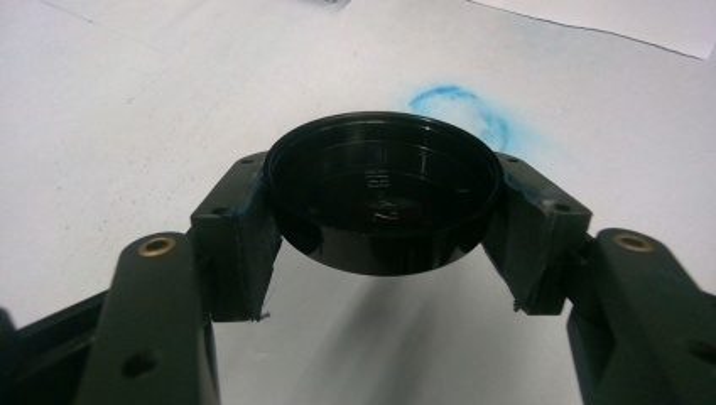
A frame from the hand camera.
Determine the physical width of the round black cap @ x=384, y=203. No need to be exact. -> Around 5 centimetres
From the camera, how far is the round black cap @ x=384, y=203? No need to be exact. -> Around 9 centimetres
